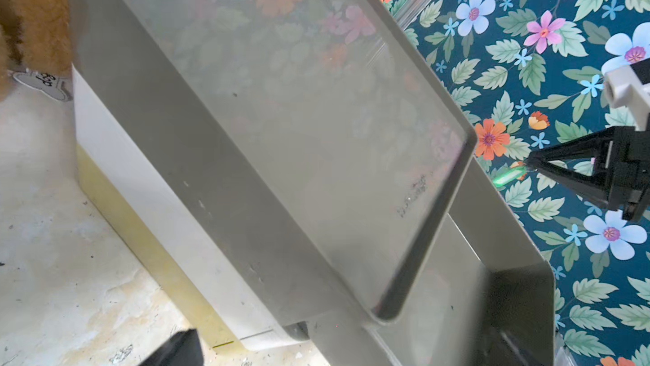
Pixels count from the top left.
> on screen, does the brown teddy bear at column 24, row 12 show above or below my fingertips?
Above.
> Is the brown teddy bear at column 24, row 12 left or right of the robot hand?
Left.
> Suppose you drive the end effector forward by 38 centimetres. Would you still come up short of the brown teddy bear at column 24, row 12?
No.
